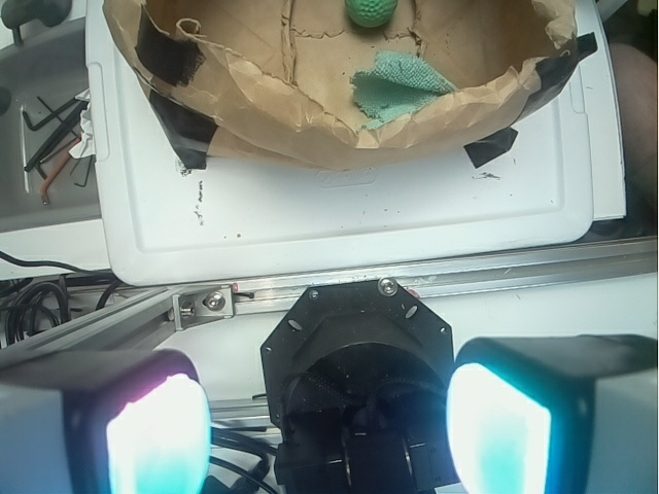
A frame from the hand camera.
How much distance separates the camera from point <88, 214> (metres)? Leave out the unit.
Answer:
0.302
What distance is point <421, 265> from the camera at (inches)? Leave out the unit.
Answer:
10.7
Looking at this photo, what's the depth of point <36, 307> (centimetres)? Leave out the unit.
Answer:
30.0
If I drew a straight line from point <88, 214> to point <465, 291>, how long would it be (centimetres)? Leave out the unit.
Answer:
33.7
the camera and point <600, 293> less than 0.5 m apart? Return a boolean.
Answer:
true
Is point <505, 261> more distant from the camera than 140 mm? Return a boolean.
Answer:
true
